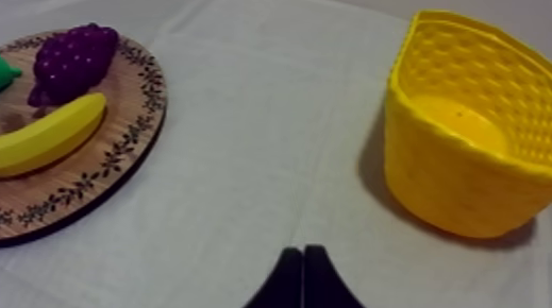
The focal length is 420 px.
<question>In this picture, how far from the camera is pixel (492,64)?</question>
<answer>40.3 cm</answer>
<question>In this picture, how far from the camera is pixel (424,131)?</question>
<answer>26.4 cm</answer>
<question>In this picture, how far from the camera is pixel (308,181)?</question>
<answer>34.9 cm</answer>
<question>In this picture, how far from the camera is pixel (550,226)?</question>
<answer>33.7 cm</answer>
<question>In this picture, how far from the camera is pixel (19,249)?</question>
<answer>26.9 cm</answer>
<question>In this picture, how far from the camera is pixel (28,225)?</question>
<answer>27.5 cm</answer>
